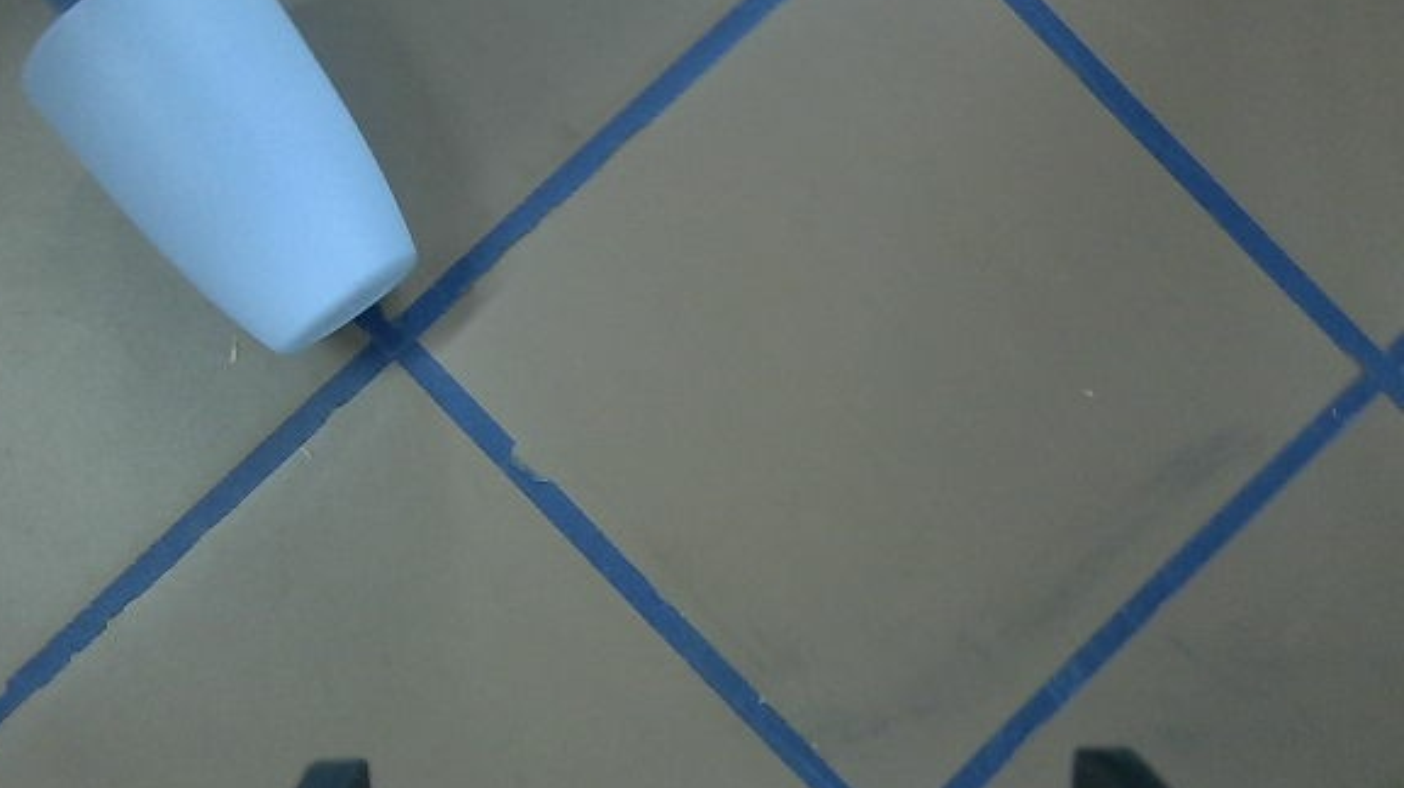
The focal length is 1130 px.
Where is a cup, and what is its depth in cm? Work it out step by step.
Location: (178, 79)
Opposite edges: (134, 221), (324, 78)
Size in the image = √((324 - 134)² + (221 - 78)²) = 238 px
Real size ≈ 7.0 cm
Depth = focal length · real size / size in the image = 1130 · 7.0 / 238 = 33.2 cm
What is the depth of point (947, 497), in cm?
38.5
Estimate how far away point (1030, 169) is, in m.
0.389
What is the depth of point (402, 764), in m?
0.381
